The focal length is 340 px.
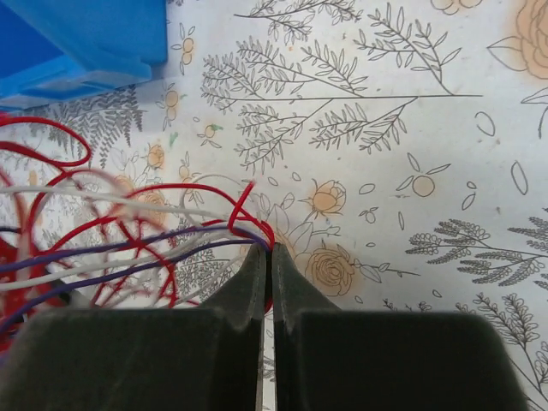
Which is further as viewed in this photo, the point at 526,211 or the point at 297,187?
the point at 297,187

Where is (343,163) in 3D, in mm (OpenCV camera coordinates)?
(35, -23, 167)

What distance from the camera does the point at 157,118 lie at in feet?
0.793

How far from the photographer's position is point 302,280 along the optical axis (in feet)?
0.333

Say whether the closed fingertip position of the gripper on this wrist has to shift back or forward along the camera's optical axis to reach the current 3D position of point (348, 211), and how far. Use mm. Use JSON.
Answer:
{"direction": "forward", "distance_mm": 20}

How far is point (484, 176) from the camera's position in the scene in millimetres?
135

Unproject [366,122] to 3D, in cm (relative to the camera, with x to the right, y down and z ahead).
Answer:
(4.3, -4.1, 15.9)

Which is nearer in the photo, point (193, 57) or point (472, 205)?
point (472, 205)

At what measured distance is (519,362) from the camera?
0.444 ft

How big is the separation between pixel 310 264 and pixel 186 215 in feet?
0.300

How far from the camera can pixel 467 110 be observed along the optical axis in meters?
0.135

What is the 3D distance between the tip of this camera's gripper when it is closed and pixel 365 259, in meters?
0.050

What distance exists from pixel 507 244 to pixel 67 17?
0.752ft

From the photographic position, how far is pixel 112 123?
274 mm

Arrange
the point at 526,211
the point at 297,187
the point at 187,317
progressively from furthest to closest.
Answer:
1. the point at 297,187
2. the point at 526,211
3. the point at 187,317

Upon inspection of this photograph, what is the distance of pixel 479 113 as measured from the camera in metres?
0.133

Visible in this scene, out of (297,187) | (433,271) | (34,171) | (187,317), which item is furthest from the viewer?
(34,171)

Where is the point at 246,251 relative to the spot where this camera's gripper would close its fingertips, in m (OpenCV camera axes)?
(-0.016, 0.007, 0.061)

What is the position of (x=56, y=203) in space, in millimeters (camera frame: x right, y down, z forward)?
(-226, -6, 346)

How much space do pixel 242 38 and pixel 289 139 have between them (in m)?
0.067

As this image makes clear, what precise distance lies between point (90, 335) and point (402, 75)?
0.155m

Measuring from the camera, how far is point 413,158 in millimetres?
149

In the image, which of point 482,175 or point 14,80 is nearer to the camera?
point 482,175

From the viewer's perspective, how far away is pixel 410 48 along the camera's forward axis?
0.474 ft

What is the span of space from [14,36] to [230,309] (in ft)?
1.001

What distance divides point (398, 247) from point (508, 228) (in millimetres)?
44

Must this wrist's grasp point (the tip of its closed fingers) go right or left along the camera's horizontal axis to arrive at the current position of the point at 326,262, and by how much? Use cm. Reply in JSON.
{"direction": "right", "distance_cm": 2.9}
